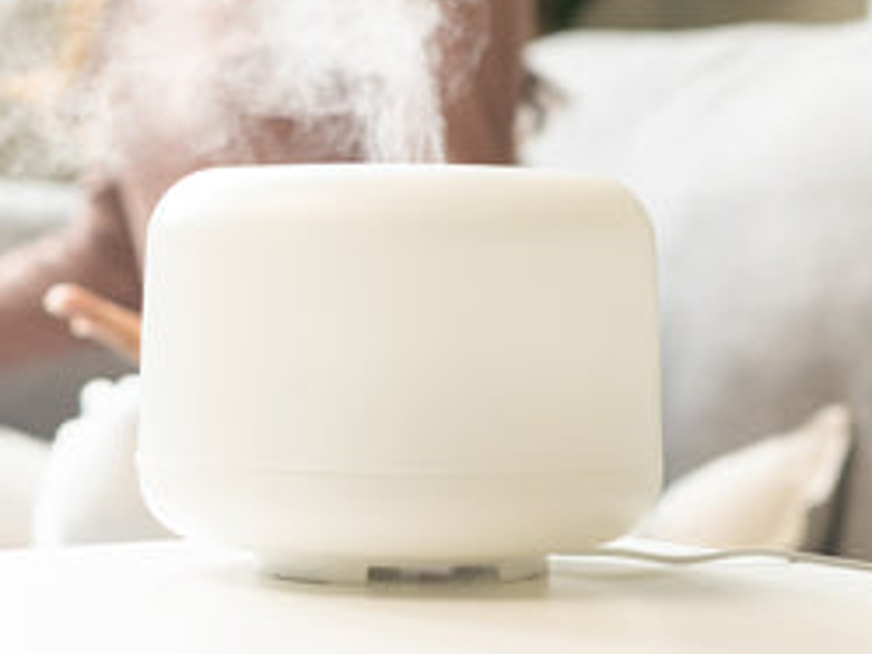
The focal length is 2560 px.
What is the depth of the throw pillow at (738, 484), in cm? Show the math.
Edges: (633, 537), (852, 433)
Real span ~ 15.6 cm
Apparent span = sqrt((852 - 633)**2 + (537 - 433)**2) = 242 px
Depth = focal length * real span / apparent span = 2560 * 15.6 / 242 = 165.0 cm
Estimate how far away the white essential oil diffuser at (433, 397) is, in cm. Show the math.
Edges: (139, 371), (661, 371)
Real span ~ 17.1 cm
Apparent span = 661 - 139 = 522 px
Depth = focal length * real span / apparent span = 2560 * 17.1 / 522 = 83.9 cm
